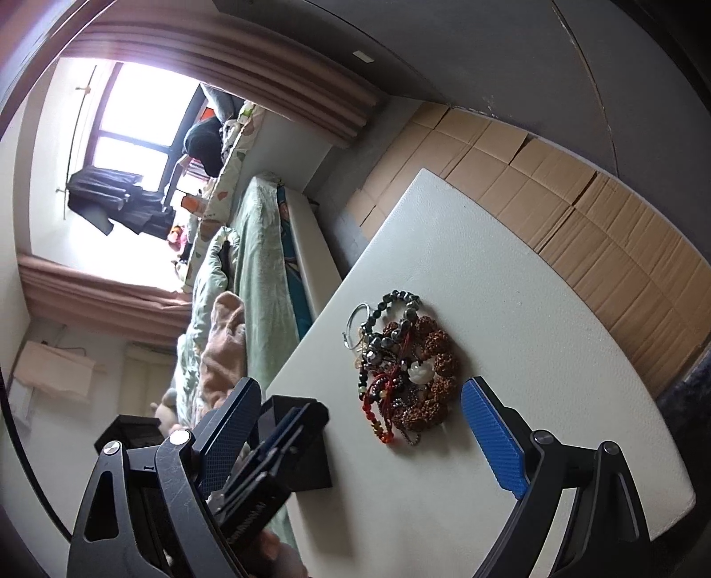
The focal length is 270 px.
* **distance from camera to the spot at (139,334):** 181.1 cm
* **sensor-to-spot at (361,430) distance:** 24.8 cm
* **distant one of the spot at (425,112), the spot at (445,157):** the spot at (425,112)
